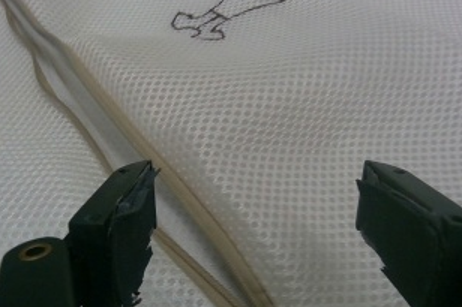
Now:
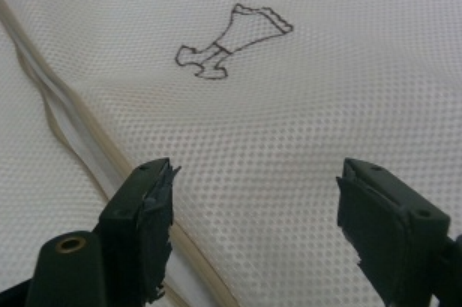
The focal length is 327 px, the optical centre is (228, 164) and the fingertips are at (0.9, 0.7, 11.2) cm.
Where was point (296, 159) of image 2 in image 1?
[296, 108]
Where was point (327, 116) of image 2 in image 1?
[327, 70]
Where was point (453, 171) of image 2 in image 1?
[457, 121]
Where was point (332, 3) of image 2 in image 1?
out of view
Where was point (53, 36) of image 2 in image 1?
out of view
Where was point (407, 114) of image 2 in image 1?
[408, 68]
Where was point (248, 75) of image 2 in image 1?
[245, 37]
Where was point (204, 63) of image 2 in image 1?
[201, 27]
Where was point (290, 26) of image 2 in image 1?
out of view
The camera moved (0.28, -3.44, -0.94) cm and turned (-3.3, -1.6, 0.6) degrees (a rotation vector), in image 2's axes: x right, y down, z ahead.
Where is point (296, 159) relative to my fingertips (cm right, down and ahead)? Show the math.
In image 1: (296, 108)
Lens distortion: small
Corrected for the turn = (296, 108) rotated by (3.3, 1.6, -0.6) degrees = (306, 87)
Disparity in y = 87 - 159 = -72 px
Pixels from centre = 87 - 164 = -77 px
Depth = (focal length · move down - pixels from centre · move ahead) / disparity = (327 · (-3.44) - (-77) · (-0.94)) / (-72) = (-1124.88 - 72.38) / (-72) = -1197.26 / (-72) = 16.6 cm
Right of the camera = (x - centre x) · depth / focal length = (296 - 228) · 16.6 / 327 = 3.5 cm
Down from the camera = (y - centre y) · depth / focal length = (159 - 164) · 16.6 / 327 = -0.3 cm
From the fingertips = (right, down, depth) - fingertips = (3.5, -0.3, 16.6) - (0.9, 0.7, 11.2) = (2.6, -1.0, 5.4) cm
Would closing now pinch that exact spot? no
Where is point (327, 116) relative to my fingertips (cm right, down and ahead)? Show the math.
In image 1: (327, 70)
Lens distortion: small
Corrected for the turn = (327, 70) rotated by (3.3, 1.6, -0.6) degrees = (338, 47)
Disparity in y = 47 - 116 = -69 px
Pixels from centre = 47 - 164 = -117 px
Depth = (focal length · move down - pixels from centre · move ahead) / disparity = (327 · (-3.44) - (-117) · (-0.94)) / (-69) = (-1124.88 - 109.98) / (-69) = -1234.86 / (-69) = 17.9 cm
Right of the camera = (x - centre x) · depth / focal length = (327 - 228) · 17.9 / 327 = 5.4 cm
Down from the camera = (y - centre y) · depth / focal length = (116 - 164) · 17.9 / 327 = -2.6 cm
From the fingertips = (right, down, depth) - fingertips = (5.4, -2.6, 17.9) - (0.9, 0.7, 11.2) = (4.5, -3.3, 6.7) cm
Would closing now pinch that exact spot? no
